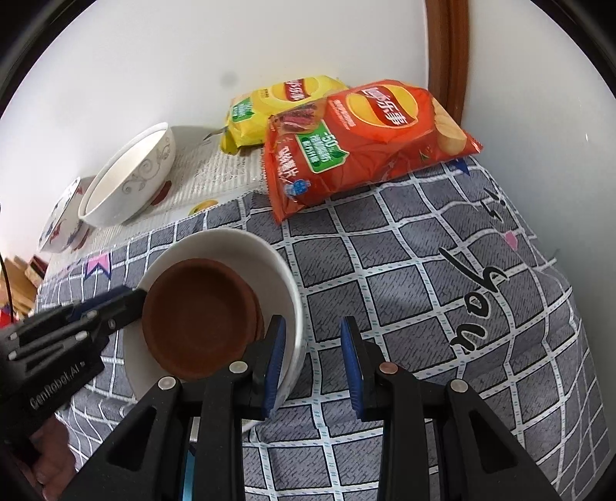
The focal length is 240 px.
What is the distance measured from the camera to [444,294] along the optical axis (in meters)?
0.141

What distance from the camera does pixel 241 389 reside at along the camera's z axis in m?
0.069

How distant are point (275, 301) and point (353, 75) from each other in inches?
15.21

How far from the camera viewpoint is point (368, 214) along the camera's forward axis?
0.637 ft

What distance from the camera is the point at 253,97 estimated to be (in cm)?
24.6

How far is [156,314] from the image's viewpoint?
12.0cm

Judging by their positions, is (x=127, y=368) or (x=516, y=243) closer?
(x=127, y=368)

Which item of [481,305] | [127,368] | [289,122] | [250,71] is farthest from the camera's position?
[250,71]

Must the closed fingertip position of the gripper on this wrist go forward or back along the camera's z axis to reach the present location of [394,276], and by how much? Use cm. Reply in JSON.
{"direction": "forward", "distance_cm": 2.5}

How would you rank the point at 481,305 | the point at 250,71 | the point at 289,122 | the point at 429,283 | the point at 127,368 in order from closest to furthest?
the point at 127,368 → the point at 481,305 → the point at 429,283 → the point at 289,122 → the point at 250,71

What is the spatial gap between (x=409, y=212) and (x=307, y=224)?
85mm

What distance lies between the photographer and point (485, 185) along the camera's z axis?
0.587 ft

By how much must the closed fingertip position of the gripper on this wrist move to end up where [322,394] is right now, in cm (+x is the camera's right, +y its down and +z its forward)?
(0.5, 3.9, -0.7)

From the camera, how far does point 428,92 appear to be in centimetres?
16.1

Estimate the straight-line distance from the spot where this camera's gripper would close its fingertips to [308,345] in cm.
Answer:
2.8

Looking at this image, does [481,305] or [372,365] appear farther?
[481,305]

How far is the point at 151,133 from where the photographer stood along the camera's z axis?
293 millimetres

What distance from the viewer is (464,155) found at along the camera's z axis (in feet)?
0.566

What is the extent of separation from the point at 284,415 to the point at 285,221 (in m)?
0.141

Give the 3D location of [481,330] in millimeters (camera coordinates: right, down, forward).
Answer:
(102, 41, 113)

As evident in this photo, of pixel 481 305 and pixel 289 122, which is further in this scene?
pixel 289 122

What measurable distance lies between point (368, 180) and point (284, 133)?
0.080 m

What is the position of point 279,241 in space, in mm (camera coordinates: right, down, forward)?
(-26, -16, 180)

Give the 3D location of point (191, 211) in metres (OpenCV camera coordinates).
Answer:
(-0.130, -0.054, 0.227)

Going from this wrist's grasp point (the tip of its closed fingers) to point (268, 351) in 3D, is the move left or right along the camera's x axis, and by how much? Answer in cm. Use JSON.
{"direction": "left", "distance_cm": 1.9}

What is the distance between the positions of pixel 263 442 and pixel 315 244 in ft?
0.473

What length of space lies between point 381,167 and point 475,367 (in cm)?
15.8
